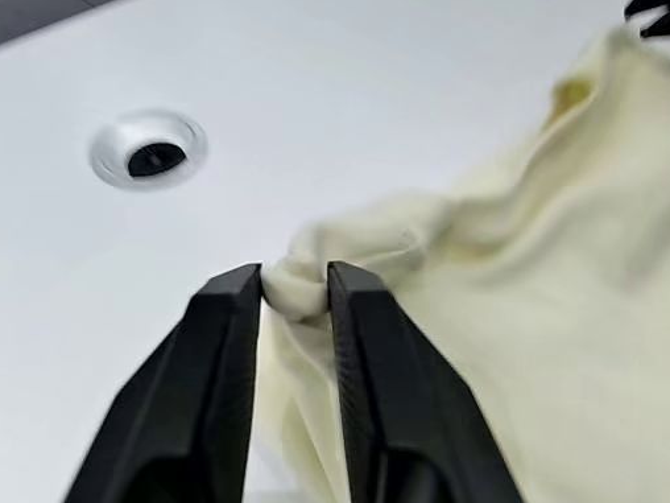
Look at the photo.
the camera and point (558, 194) more than 10 centimetres apart?
Yes.
What is the depth value of point (496, 254)? (Unit: centimeters)
17.8
For this image, determine the depth of point (664, 97). (Unit: centimeters)
23.3
